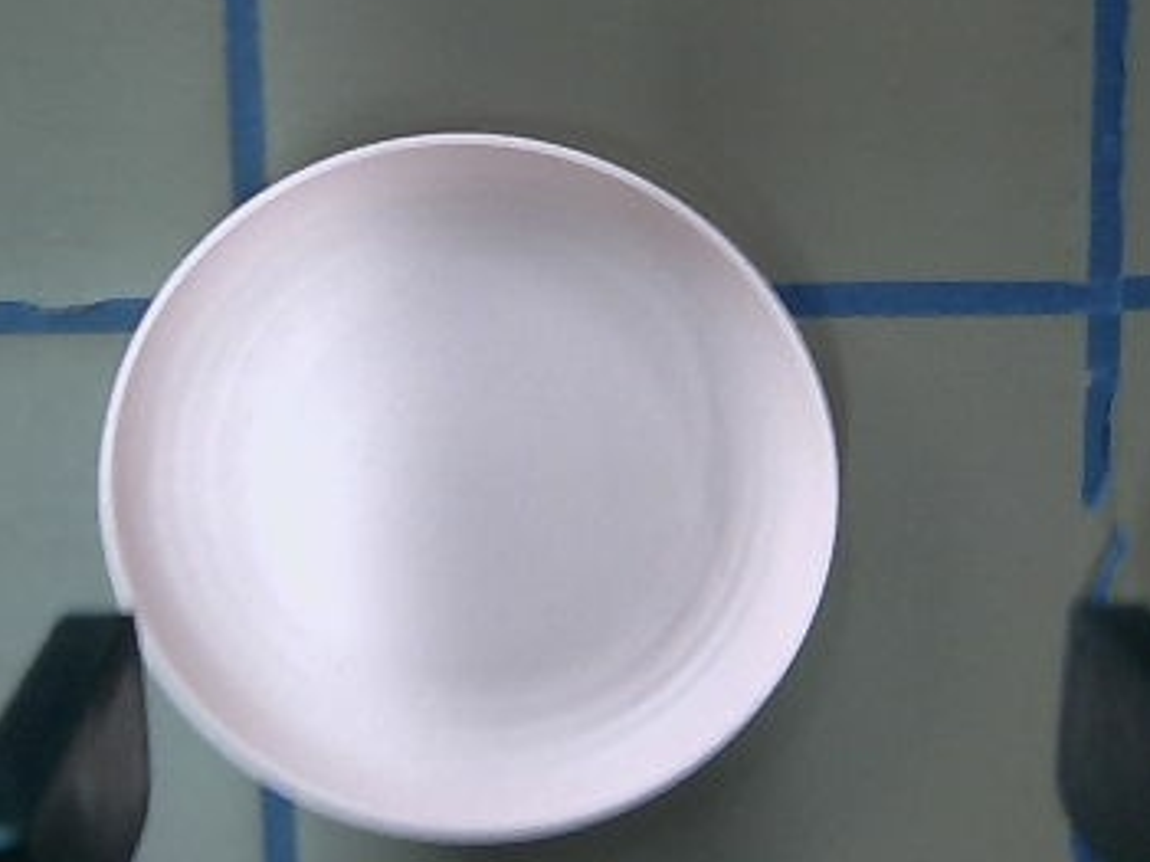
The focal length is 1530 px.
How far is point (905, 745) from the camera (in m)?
0.45
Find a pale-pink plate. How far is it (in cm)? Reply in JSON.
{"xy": [473, 476], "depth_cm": 43.4}
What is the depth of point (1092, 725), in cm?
14.1
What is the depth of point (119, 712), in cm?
13.8
